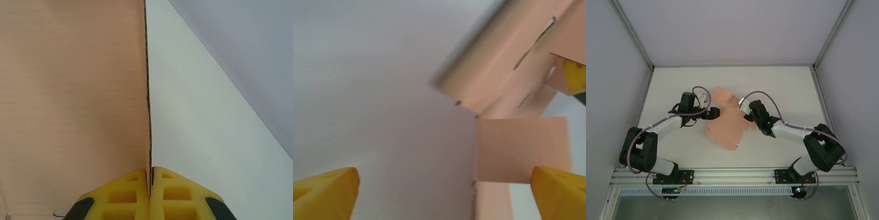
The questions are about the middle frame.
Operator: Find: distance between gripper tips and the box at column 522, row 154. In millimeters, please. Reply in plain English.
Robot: The straight-line distance between the gripper tips and the box at column 522, row 154 is 46mm.
